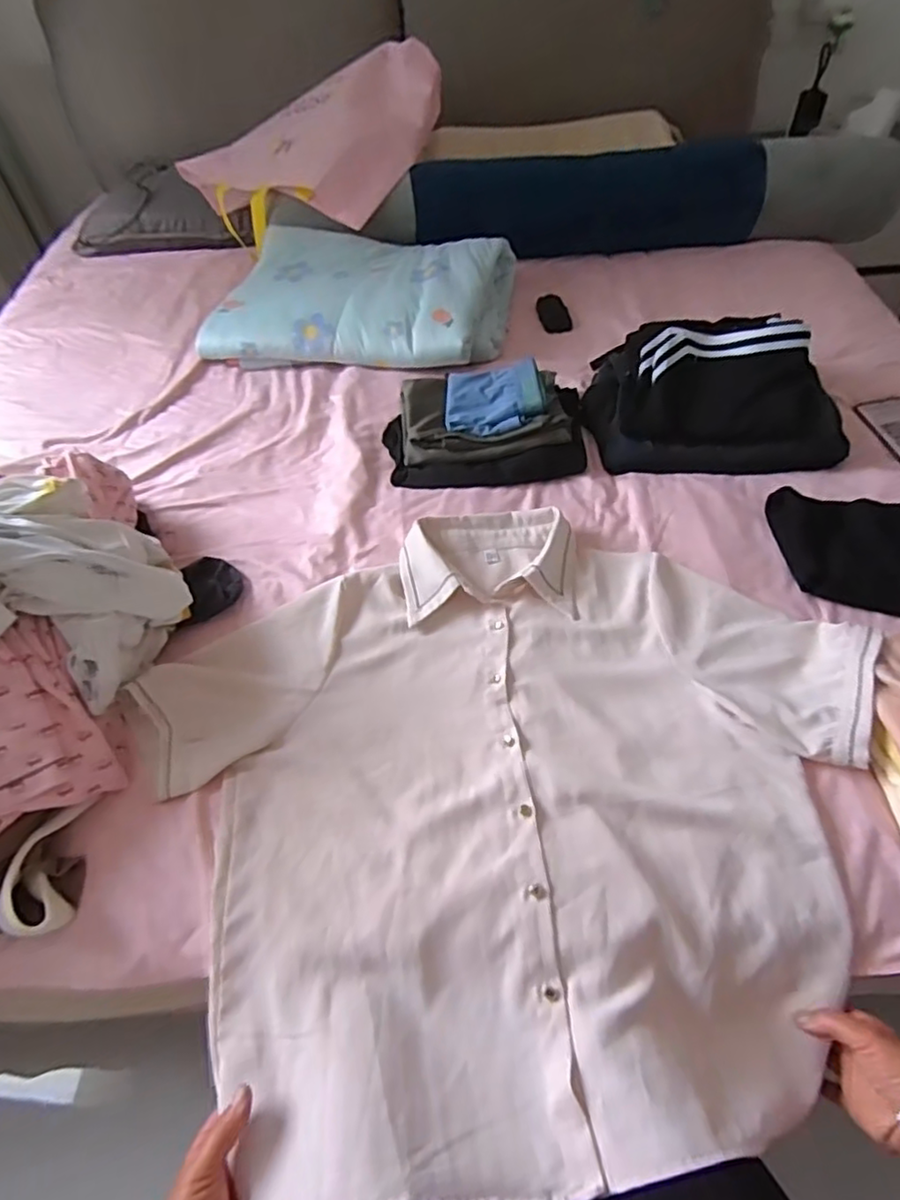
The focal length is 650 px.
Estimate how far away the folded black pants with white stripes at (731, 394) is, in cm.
92.6
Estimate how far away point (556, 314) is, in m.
1.23
